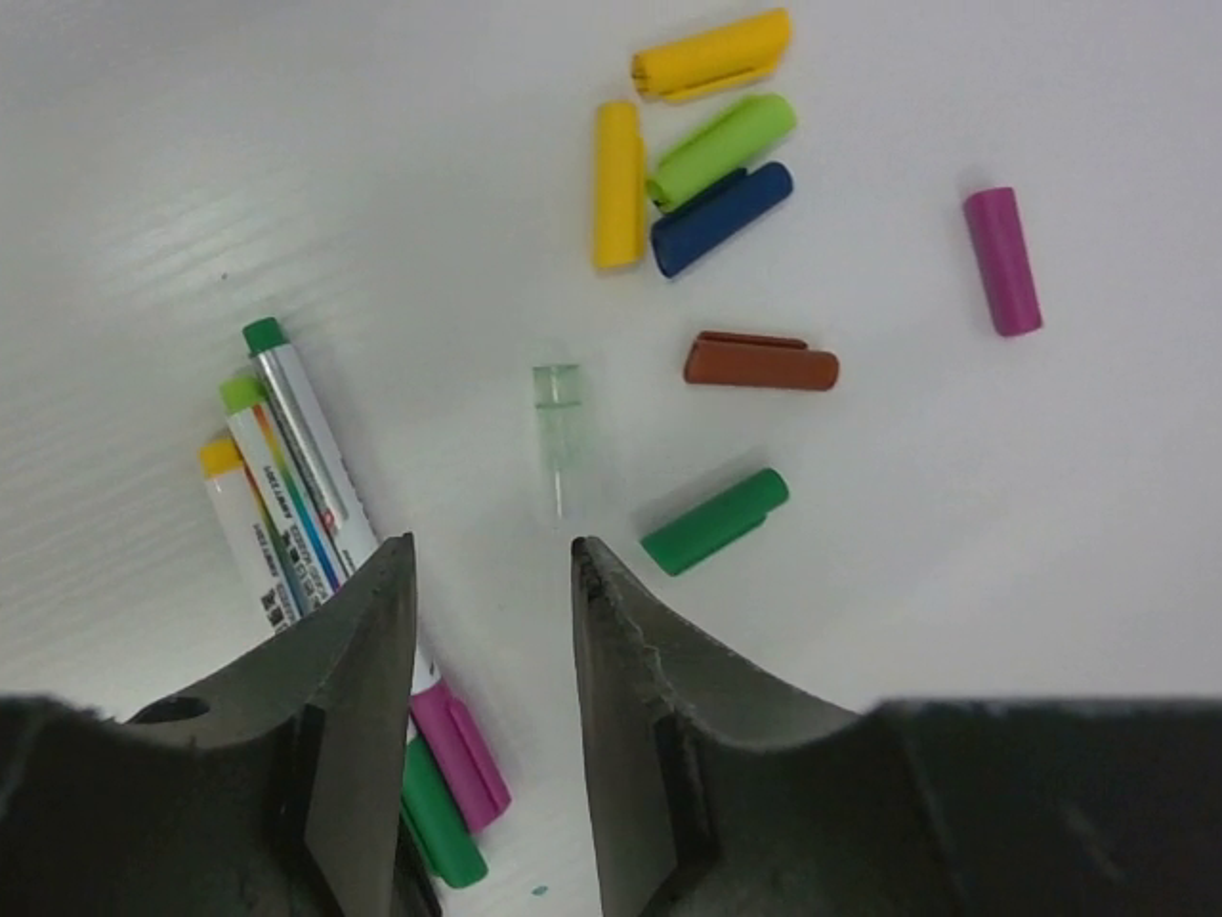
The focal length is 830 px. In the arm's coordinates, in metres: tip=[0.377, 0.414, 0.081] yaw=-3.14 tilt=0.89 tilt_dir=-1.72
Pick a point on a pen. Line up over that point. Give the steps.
Pen: pixel (442, 715)
Going straight down, the gripper lands at: (448, 522)
Error right in the picture: about -0.002 m
Error up in the picture: about -0.048 m
Picture right, in the arm's axes = (cos(yaw), sin(yaw)) = (cos(-3.14), sin(-3.14)) = (-1.000, -0.002)
Picture up, in the arm's axes = (-sin(yaw), cos(yaw)) = (0.002, -1.000)
Move = error right * picture right + error up * picture up = -0.002 * (-1.000, -0.002) + (-0.048) * (0.002, -1.000) = (0.002, 0.048) m
Target = tip + move = (0.377, 0.414) + (0.002, 0.048) = (0.379, 0.462) m
Length of the move = sqrt(0.002^2 + 0.048^2) = 0.048 m
Already lined up (within 0.02 m)? 0.048 >= 0.02, so no
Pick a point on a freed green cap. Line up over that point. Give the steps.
Freed green cap: pixel (728, 516)
Going straight down, the gripper lands at: (448, 522)
Error right in the picture: about 0.073 m
Error up in the picture: about 0.002 m
Picture right, in the arm's axes = (cos(yaw), sin(yaw)) = (cos(-3.14), sin(-3.14)) = (-1.000, -0.002)
Picture up, in the arm's axes = (-sin(yaw), cos(yaw)) = (0.002, -1.000)
Move = error right * picture right + error up * picture up = 0.073 * (-1.000, -0.002) + 0.002 * (0.002, -1.000) = (-0.073, -0.002) m
Target = tip + move = (0.377, 0.414) + (-0.073, -0.002) = (0.304, 0.412) m
Length of the move = sqrt((-0.073)^2 + (-0.002)^2) = 0.073 m
Already lined up (within 0.02 m)? 0.073 >= 0.02, so no
